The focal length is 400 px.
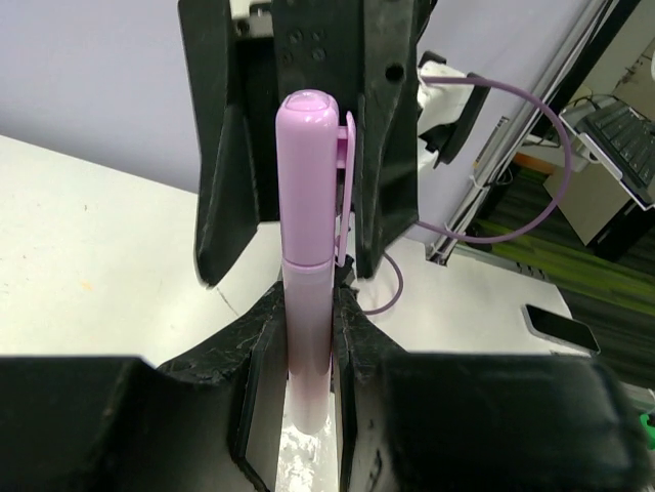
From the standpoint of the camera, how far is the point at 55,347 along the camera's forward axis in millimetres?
469

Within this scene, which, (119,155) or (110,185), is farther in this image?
(119,155)

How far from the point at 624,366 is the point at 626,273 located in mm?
1135

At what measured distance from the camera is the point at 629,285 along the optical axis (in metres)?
2.863

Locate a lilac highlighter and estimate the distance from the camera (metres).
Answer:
[307, 185], 0.095 metres

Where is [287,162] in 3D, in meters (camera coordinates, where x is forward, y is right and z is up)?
(0.093, -0.009, 0.020)

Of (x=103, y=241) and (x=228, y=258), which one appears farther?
(x=103, y=241)

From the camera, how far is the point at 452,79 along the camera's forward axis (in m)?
0.418

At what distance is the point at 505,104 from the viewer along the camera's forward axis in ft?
2.163

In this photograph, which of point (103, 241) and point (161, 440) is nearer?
point (161, 440)

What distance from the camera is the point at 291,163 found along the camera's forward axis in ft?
0.304

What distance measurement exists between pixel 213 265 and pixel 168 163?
0.720 meters

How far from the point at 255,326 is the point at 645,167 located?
68.7 centimetres

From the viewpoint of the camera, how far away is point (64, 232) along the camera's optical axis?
0.601 m

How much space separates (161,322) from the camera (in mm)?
539

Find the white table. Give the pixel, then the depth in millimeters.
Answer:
[92,236], 613 millimeters

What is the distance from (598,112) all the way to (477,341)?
0.410 m

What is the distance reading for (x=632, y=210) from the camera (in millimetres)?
2806

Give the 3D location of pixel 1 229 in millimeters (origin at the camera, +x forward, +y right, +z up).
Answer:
(571, -468, 29)
